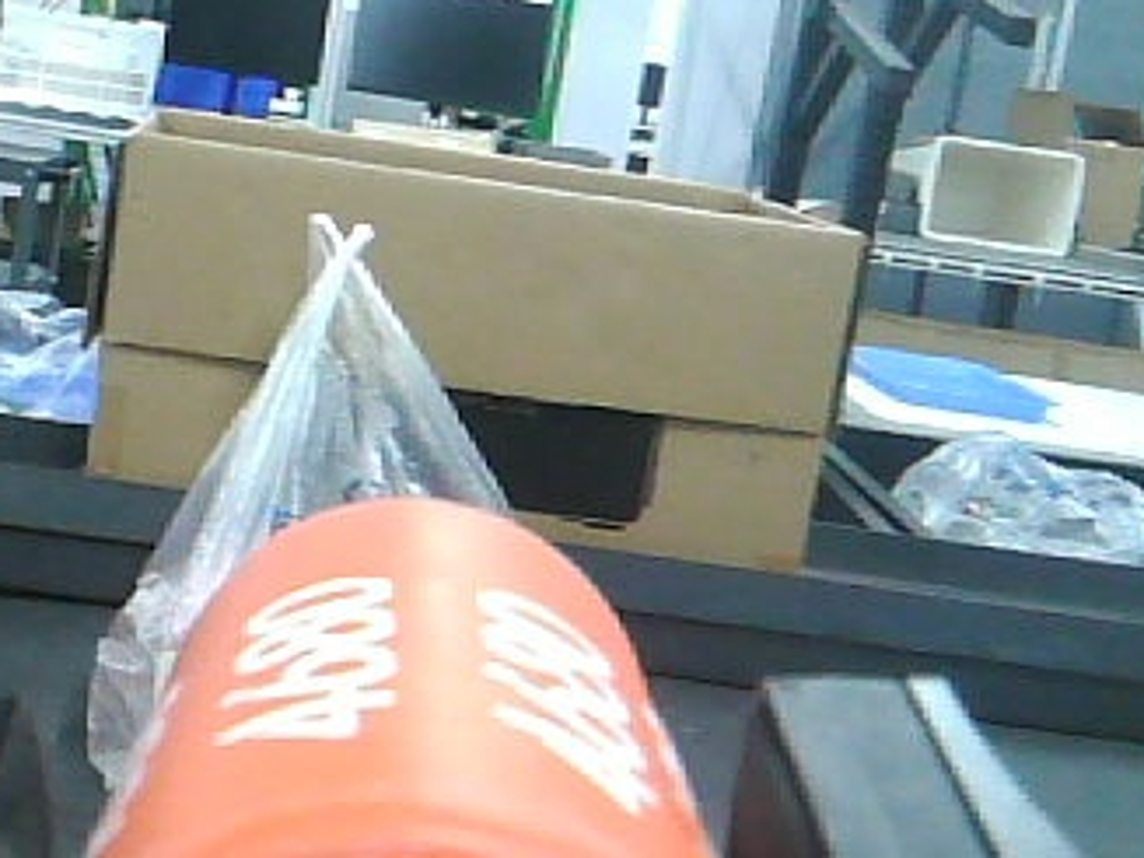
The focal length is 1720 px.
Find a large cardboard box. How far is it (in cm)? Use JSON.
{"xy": [606, 309], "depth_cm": 102.7}
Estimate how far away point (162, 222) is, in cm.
98.6
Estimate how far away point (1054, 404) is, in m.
2.278
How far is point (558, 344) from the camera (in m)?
1.027
